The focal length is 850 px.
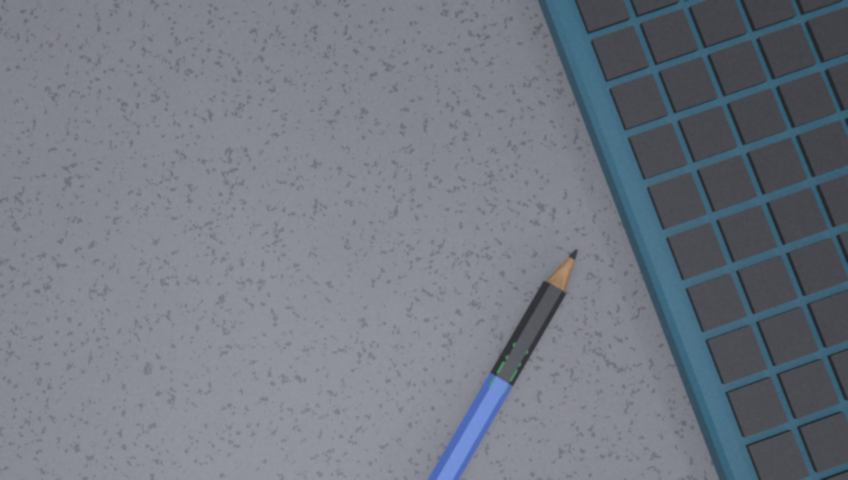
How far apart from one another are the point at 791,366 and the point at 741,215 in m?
0.055

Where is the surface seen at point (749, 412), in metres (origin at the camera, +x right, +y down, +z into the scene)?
(0.111, 0.059, 0.290)

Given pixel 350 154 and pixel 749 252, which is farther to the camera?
pixel 350 154

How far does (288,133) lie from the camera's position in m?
0.319

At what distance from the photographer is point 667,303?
0.978ft

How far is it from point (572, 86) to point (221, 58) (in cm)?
13.3

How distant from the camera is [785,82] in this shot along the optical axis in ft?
1.007

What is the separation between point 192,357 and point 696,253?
0.184 meters

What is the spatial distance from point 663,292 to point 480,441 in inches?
3.28

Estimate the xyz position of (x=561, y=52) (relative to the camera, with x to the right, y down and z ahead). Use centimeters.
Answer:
(5.1, -7.0, 31.5)

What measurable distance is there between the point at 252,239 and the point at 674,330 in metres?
0.156

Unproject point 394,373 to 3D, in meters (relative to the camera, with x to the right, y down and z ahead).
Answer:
(-0.011, 0.049, 0.309)

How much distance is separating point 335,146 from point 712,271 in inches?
5.66

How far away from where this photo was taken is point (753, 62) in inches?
12.00

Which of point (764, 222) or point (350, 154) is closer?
point (764, 222)

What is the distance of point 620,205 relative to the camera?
0.307 metres

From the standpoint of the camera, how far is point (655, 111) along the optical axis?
11.92 inches

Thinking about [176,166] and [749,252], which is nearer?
[749,252]

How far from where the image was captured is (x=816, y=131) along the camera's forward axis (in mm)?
302

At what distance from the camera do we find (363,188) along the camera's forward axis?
1.040ft

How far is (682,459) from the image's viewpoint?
1.002 feet
